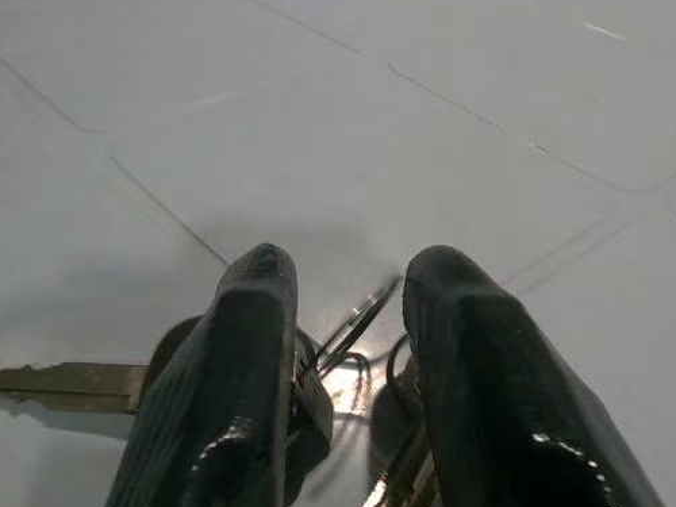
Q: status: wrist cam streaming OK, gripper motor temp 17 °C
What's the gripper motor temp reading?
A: 17 °C
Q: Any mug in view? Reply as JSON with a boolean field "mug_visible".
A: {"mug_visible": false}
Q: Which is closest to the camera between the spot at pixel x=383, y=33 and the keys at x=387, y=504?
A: The keys at x=387, y=504
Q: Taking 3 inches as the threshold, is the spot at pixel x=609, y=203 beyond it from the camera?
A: Yes
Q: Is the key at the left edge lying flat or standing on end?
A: It's lying flat on the pale surface.
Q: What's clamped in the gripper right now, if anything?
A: Nothing clamped, fingers apart
